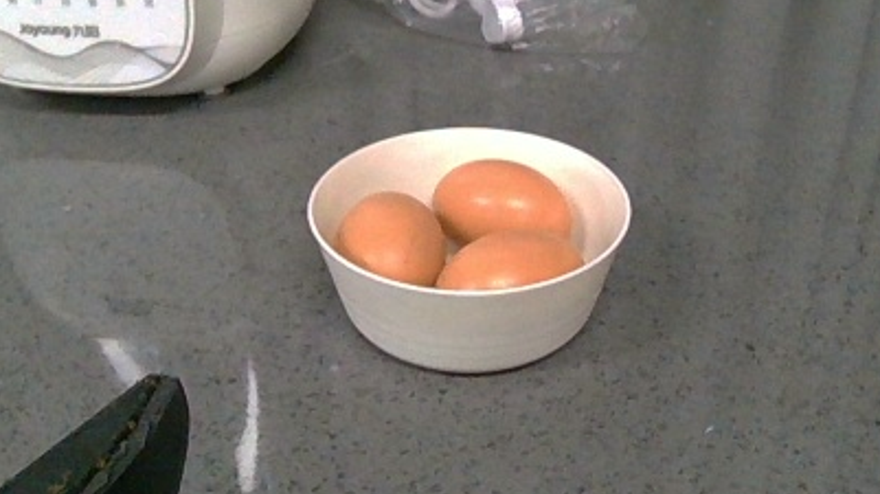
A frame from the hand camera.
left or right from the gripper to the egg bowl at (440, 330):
left
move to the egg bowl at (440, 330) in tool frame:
left by 0.5 inches / down by 4.3 inches / forward by 5.9 inches
